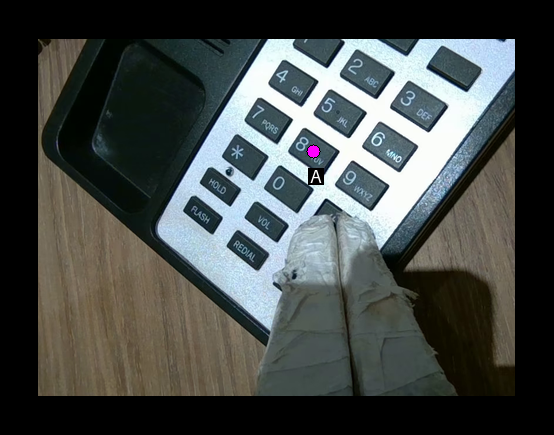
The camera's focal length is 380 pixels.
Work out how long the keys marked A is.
Roughly 1.4 centimeters.
